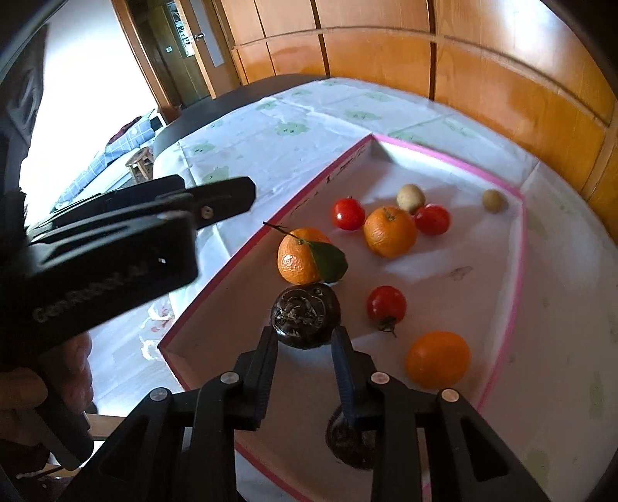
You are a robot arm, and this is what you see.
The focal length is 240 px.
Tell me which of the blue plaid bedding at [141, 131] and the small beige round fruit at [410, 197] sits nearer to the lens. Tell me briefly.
The small beige round fruit, I think.
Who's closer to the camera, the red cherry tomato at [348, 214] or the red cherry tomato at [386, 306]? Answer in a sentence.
The red cherry tomato at [386, 306] is nearer.
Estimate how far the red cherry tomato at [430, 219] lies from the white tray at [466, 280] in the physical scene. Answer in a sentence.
My estimate is 0.056 metres.
